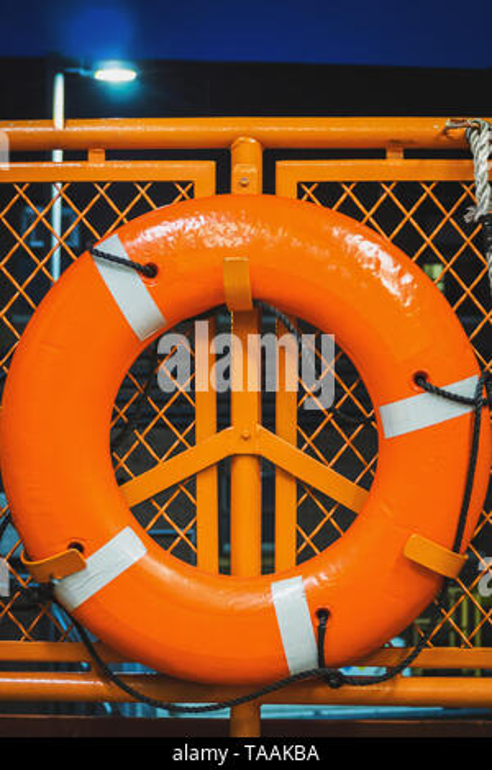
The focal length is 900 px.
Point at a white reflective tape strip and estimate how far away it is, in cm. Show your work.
Position in the image: (128, 290)
Opposite edges: (102, 241), (153, 333)
Size in the image = sqrt((153 - 102)^2 + (333 - 241)^2) = 105 px
Physical size ≈ 14.4 cm
Depth = focal length * physical size / size in the image = 900 * 14.4 / 105 = 123.4 cm
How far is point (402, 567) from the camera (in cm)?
120.1
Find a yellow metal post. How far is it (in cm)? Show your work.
Position in the image: (245, 423)
Opposite edges: (245, 138), (245, 733)
Size in the image = 733 - 138 = 595 px
Physical size ≈ 85.9 cm
Depth = focal length * physical size / size in the image = 900 * 85.9 / 595 = 129.9 cm
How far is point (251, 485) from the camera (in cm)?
129.8
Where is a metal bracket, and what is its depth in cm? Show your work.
Position in the image: (433, 556)
Opposite edges: (405, 544), (461, 567)
Size in the image = sqrt((461 - 405)^2 + (567 - 544)^2) = 61 px
Physical size ≈ 8.0 cm
Depth = focal length * physical size / size in the image = 900 * 8.0 / 61 = 118.0 cm
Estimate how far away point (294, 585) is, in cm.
121.0
